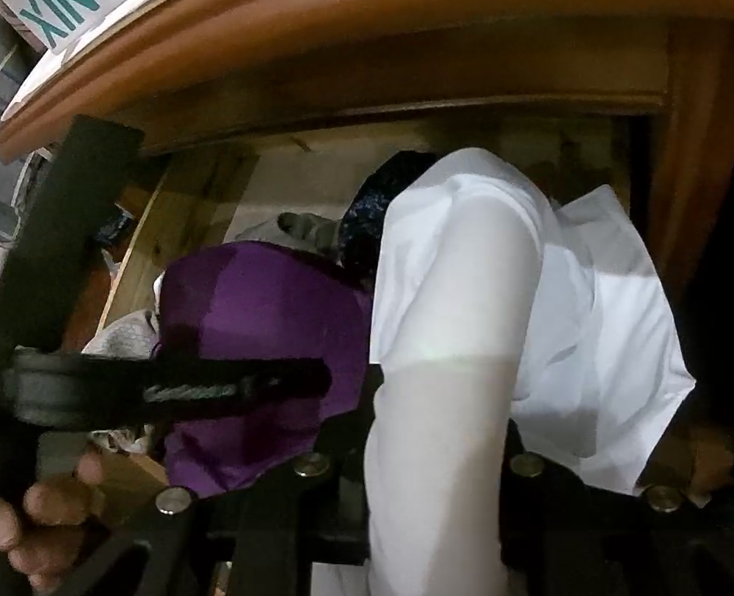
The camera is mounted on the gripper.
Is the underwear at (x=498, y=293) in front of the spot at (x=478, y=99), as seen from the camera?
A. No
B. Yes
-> B
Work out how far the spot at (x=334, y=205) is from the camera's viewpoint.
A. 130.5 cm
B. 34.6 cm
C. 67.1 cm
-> B
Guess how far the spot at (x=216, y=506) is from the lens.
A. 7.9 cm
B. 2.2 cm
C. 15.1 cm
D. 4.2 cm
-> A
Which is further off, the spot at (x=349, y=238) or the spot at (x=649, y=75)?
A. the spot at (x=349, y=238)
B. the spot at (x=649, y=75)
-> A
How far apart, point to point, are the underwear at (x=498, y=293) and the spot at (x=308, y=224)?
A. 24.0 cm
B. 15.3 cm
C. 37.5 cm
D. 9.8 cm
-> A
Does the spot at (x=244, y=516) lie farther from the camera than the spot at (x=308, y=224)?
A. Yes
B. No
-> B
